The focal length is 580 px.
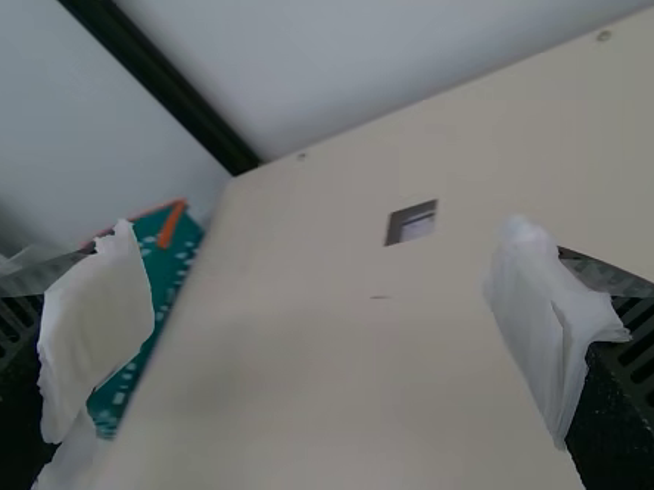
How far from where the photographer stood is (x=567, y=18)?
69.5 centimetres

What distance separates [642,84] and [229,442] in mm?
549

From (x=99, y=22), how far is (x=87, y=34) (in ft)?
0.322

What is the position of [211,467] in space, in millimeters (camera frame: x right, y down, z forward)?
(-119, 230, 593)

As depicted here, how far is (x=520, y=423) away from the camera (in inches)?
16.49

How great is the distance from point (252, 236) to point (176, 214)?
0.170 meters

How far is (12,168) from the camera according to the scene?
121.2cm

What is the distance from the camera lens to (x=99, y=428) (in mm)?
776

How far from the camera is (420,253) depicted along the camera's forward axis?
23.50 inches

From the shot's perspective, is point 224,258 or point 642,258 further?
point 224,258

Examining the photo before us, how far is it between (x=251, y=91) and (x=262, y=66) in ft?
0.177

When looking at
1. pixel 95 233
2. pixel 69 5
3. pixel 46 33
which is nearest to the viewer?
pixel 69 5

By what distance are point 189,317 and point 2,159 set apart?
2.179 ft

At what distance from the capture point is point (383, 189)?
2.321 ft

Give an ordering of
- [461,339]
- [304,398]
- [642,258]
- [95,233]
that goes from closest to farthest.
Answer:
1. [642,258]
2. [461,339]
3. [304,398]
4. [95,233]

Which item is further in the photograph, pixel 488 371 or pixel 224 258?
pixel 224 258

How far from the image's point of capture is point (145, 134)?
1.040 meters

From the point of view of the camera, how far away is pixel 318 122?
91.9cm

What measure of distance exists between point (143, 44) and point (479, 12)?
47.3cm

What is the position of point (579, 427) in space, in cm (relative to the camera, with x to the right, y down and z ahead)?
(4.1, 2.9, 9.0)

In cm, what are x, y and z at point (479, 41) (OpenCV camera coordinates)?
(19.8, -26.3, 74.6)

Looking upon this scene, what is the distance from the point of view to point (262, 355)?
0.652 meters

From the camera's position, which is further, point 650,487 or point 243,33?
point 243,33
